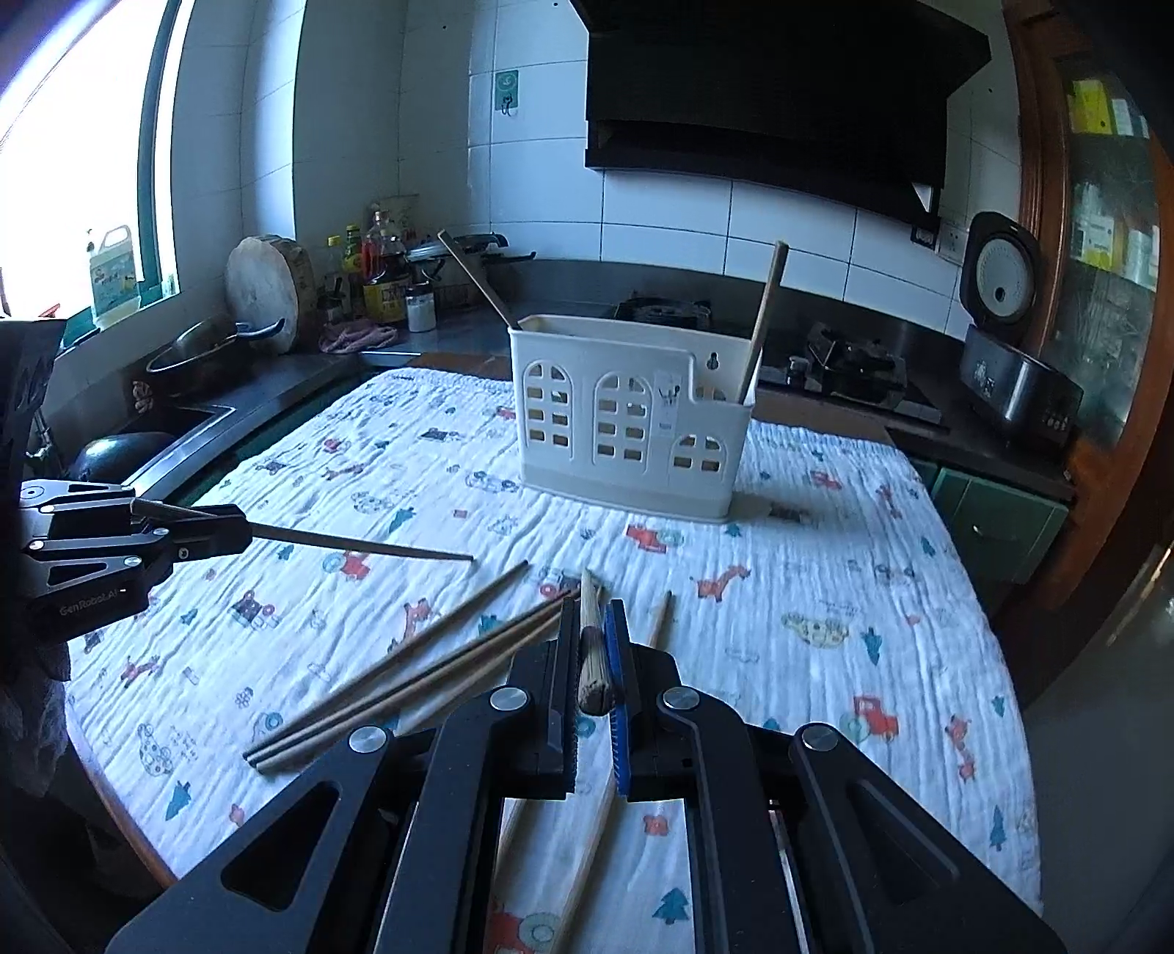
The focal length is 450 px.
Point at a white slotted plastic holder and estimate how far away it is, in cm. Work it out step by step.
Location: (629, 419)
Opposite edges: (516, 401), (745, 432)
Apparent size = sqrt((745 - 516)^2 + (432 - 401)^2) = 231 px
Physical size ≈ 18.3 cm
Distance = focal length * physical size / apparent size = 450 * 18.3 / 231 = 35.6 cm
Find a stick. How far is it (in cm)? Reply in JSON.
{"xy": [511, 574], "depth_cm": 31.3}
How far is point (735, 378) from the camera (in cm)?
34.7
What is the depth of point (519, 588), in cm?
30.3
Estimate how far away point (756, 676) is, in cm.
24.6
